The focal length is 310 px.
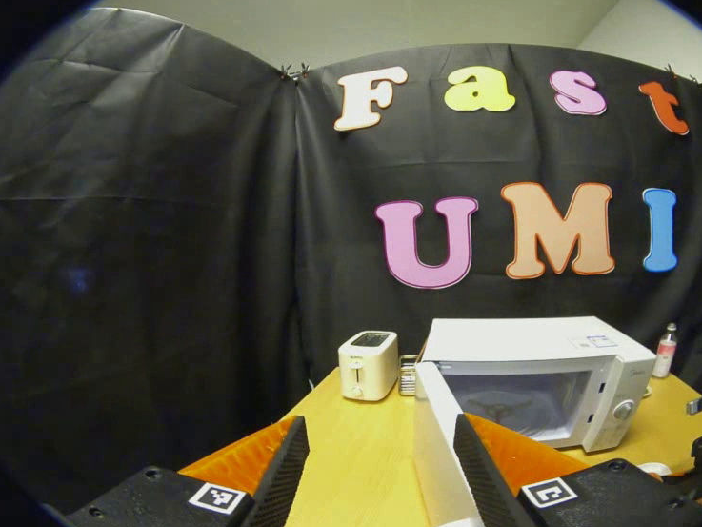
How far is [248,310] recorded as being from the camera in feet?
2.78

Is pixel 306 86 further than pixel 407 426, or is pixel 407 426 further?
pixel 306 86

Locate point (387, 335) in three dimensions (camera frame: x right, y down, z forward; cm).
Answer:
(9.5, 21.8, 78.1)

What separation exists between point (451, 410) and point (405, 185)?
0.79 meters

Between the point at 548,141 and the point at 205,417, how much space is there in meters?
1.31

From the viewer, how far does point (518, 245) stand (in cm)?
77.7

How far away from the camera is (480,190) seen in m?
0.82

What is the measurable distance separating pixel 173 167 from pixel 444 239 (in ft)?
2.56

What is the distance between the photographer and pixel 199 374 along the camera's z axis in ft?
2.07

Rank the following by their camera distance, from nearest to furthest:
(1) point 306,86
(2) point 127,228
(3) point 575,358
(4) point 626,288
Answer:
(3) point 575,358, (2) point 127,228, (4) point 626,288, (1) point 306,86

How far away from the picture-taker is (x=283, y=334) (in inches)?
38.45

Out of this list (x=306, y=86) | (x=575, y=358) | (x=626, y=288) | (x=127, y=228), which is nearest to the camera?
(x=575, y=358)

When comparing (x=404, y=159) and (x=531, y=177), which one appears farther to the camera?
(x=404, y=159)

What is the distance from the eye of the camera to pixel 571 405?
0.40m

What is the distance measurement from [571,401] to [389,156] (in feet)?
3.05

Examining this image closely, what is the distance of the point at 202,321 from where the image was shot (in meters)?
0.68

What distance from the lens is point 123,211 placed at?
0.51 meters

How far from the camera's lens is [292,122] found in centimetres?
105.7

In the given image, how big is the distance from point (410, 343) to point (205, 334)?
0.61 metres

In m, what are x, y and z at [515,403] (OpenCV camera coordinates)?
(0.356, 0.344, 0.527)

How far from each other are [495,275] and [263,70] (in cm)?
119.5

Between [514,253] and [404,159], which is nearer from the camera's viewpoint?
[514,253]

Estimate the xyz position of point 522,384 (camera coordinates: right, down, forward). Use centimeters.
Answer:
(37.5, 30.0, 54.4)
